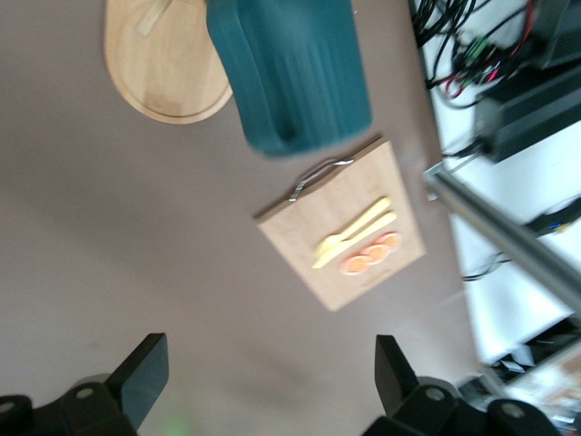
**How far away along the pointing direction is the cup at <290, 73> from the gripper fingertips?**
0.023 meters

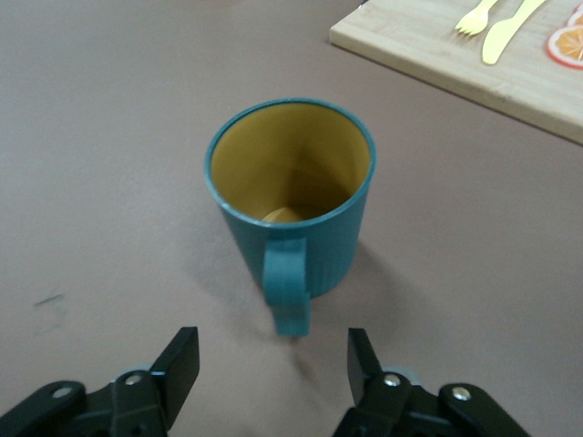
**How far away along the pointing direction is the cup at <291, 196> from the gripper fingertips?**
0.100 meters

